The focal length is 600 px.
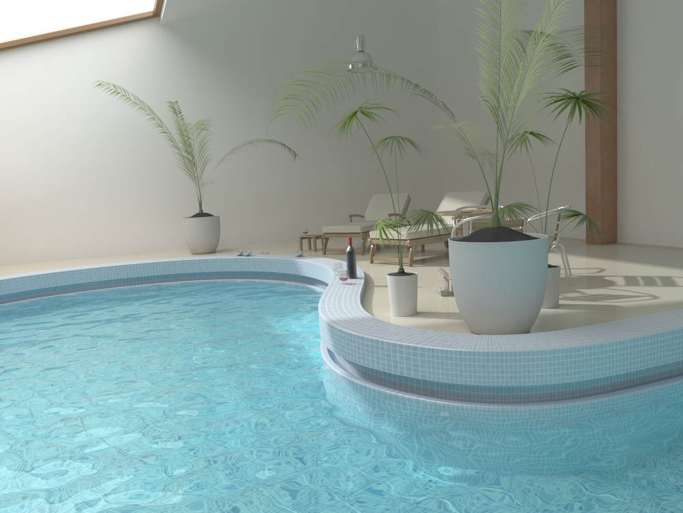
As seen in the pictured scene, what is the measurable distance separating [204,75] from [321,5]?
275 centimetres

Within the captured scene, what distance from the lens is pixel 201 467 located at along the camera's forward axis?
291 cm

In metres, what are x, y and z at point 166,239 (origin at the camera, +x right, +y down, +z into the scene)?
(-3.29, -0.33, 11.33)

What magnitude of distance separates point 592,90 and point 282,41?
600 centimetres

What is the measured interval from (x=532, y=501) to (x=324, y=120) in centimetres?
1051

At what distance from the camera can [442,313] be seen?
4.77m

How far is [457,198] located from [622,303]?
422cm

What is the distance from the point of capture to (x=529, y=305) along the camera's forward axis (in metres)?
3.88

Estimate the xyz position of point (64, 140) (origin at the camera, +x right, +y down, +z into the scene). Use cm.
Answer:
(-485, -203, 1059)

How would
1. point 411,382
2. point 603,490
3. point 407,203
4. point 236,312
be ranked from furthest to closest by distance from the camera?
point 407,203
point 236,312
point 411,382
point 603,490

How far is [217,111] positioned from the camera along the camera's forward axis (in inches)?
451

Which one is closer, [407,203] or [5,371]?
[5,371]

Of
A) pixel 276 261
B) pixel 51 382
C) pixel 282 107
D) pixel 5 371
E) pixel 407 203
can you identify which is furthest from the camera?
pixel 282 107

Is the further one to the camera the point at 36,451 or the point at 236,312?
the point at 236,312

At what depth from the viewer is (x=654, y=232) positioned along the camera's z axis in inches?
319

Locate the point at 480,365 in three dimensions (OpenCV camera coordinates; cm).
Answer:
(79, 62, 343)

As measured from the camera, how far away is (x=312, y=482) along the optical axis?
2.69 m

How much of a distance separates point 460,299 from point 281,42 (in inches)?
359

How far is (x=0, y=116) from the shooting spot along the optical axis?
10.2m

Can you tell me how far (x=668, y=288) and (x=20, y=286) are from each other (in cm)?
771

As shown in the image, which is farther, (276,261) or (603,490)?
(276,261)

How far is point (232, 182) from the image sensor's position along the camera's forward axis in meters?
11.7

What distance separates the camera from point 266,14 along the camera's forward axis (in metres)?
11.6
